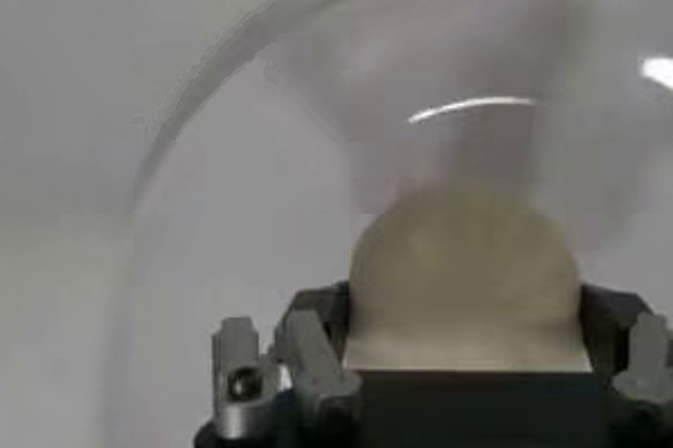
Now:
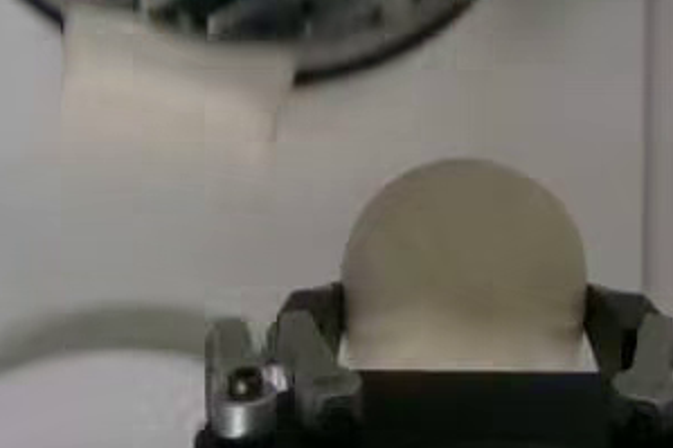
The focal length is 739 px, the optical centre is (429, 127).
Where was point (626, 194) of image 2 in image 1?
out of view
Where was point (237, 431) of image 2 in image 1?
on the gripper
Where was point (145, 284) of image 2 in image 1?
out of view
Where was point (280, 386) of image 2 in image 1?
on the gripper
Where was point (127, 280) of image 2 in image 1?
out of view
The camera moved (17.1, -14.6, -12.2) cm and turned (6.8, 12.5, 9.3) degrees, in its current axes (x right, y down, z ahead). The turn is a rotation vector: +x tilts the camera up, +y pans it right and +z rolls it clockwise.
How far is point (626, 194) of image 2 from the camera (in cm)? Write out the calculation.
Same point in image 1: out of view, so can't triangulate
Estimated depth ≈ 53.8 cm
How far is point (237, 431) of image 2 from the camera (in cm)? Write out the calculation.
Same point in image 1: it moves with the camera, so can't triangulate
Estimated depth ≈ 14.0 cm
